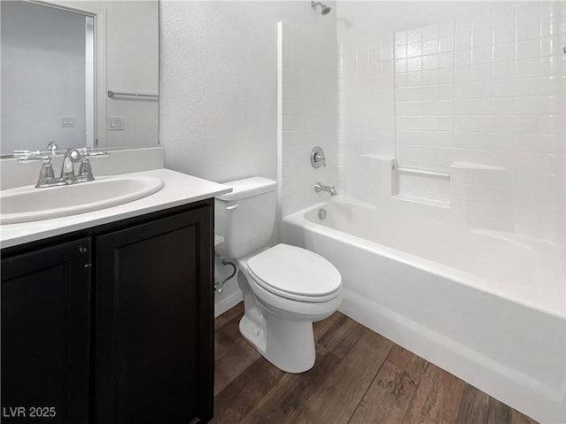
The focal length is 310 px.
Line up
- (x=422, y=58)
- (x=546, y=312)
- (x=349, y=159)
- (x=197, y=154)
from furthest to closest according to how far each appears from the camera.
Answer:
1. (x=349, y=159)
2. (x=422, y=58)
3. (x=197, y=154)
4. (x=546, y=312)

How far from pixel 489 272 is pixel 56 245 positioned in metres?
2.11

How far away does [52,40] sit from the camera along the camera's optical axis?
117cm

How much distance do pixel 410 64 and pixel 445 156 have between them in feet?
2.25

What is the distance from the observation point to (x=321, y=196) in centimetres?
247

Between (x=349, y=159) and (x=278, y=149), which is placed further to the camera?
(x=349, y=159)

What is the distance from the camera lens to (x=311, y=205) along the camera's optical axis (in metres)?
2.37

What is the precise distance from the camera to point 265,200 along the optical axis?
169 centimetres

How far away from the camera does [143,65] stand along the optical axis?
140 cm

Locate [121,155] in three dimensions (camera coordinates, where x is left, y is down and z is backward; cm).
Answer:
(70, -25, -136)

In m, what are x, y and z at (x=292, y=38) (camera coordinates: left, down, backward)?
(-0.06, -1.15, -2.06)

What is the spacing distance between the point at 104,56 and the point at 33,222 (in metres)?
0.88

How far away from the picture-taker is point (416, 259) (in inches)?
61.7

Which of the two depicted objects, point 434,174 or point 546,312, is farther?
point 434,174

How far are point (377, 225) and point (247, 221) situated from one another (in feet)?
3.87

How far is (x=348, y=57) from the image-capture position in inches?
96.9

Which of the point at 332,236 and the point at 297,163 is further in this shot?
the point at 297,163

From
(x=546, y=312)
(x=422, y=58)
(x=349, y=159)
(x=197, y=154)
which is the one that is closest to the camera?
(x=546, y=312)

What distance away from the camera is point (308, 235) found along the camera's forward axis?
2.00 m

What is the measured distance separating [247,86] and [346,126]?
1.02 meters

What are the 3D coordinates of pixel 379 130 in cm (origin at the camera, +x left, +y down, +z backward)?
(-74, -62, -238)

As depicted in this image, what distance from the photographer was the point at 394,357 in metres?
1.58

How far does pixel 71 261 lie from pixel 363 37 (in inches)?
95.7
